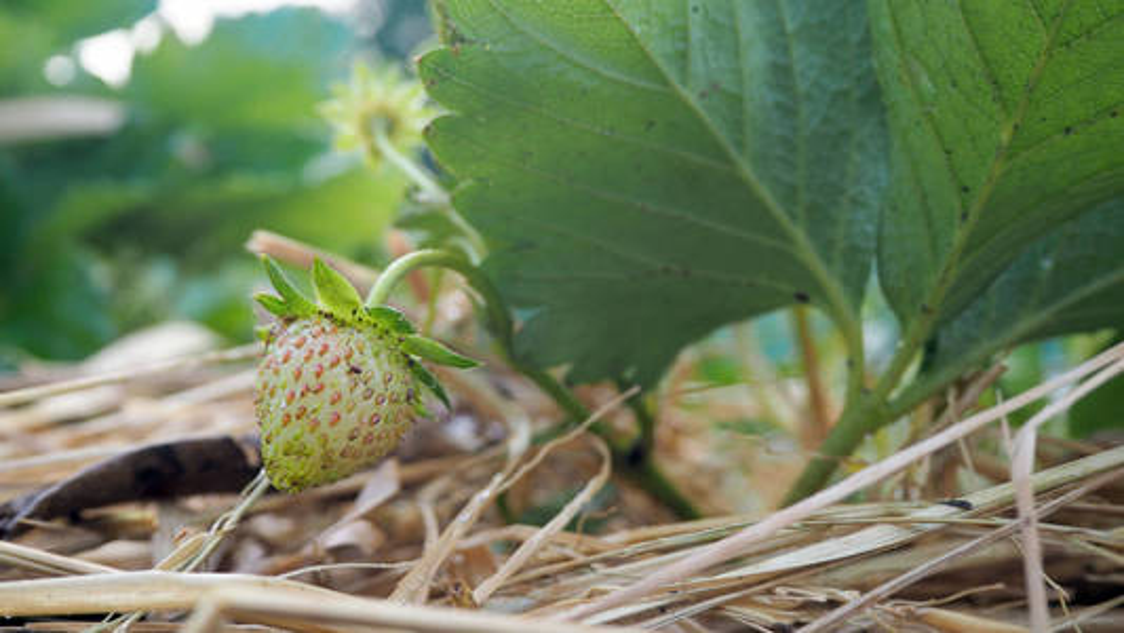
What distance is the strawberry stem at column 538, row 376 from the camera at? A rough figure will do.
Answer:
The depth is 20 cm.
Estimate depth: the unripe green strawberry. A rough figure will do.
Answer:
Roughly 16 cm.
Checking: how far is the strawberry calyx at column 359, row 317 from my camera right now? A rough figure will do.
Answer:
16 cm.
Which is the more distant of the spot at column 621, row 30 and the spot at column 549, row 309?
Answer:
The spot at column 549, row 309 is further.
